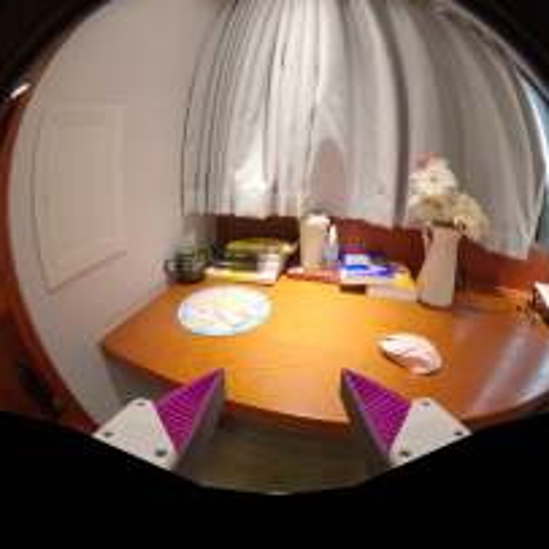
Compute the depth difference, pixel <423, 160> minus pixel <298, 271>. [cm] -23.4
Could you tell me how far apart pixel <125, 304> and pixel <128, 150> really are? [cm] 37.0
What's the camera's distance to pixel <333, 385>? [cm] 33.0
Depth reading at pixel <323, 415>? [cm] 27.9
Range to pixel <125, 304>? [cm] 49.1
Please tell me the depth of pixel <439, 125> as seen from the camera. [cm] 45.0
